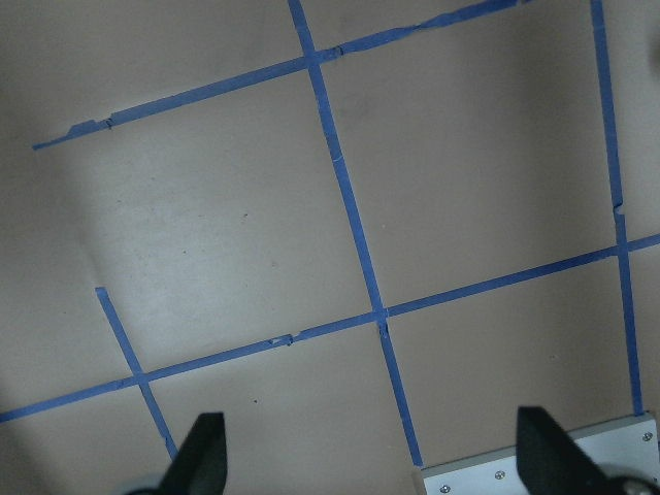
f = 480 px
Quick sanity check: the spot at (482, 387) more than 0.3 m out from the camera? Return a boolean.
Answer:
true
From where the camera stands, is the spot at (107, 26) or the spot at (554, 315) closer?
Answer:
the spot at (107, 26)
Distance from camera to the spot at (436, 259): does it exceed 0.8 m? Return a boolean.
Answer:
false
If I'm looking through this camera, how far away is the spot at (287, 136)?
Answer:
0.411 m
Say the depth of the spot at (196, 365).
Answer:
0.471 m
